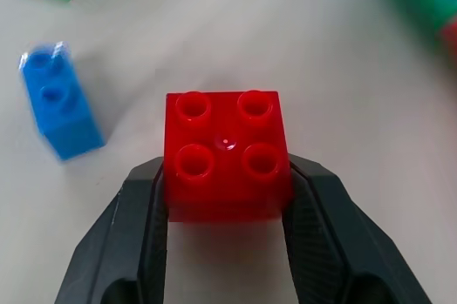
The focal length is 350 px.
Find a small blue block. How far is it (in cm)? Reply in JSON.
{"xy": [64, 118], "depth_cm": 10.1}
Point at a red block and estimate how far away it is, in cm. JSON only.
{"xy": [227, 169], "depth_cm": 8.2}
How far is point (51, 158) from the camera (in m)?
0.114
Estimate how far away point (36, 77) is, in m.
0.108
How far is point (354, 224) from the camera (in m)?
0.064
